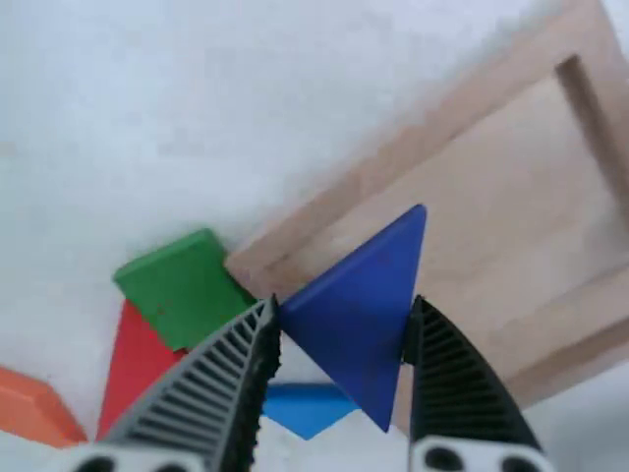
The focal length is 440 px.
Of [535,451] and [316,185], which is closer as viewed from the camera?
[535,451]

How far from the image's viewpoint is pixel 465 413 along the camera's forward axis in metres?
0.086

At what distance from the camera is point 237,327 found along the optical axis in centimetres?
10.9

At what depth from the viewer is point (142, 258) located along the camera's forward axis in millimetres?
146

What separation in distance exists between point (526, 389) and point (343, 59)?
0.467 ft

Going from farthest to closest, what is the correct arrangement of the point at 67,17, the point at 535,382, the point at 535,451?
the point at 535,382 > the point at 67,17 > the point at 535,451

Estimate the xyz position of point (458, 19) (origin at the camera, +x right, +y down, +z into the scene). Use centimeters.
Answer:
(3.6, -5.5, 11.3)

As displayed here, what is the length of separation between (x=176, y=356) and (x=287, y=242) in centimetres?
6.3

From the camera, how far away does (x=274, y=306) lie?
118mm

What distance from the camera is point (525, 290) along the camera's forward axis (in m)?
0.153

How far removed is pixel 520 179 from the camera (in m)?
0.132

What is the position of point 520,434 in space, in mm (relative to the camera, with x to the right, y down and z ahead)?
(37, 36, 81)

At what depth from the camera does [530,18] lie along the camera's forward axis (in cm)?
11.3

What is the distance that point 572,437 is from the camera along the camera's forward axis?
19.6cm

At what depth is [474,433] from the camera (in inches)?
3.20

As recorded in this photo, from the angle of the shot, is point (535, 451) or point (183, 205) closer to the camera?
point (535, 451)

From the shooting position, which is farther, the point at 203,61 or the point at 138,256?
the point at 138,256

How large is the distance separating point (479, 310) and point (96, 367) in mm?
151

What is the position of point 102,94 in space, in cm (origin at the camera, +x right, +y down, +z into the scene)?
(-6.0, -4.0, 12.5)

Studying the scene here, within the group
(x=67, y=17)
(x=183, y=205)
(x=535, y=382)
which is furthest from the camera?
(x=535, y=382)

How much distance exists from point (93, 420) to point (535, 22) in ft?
0.730

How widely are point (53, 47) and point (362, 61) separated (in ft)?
0.273

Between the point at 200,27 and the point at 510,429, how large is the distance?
116mm
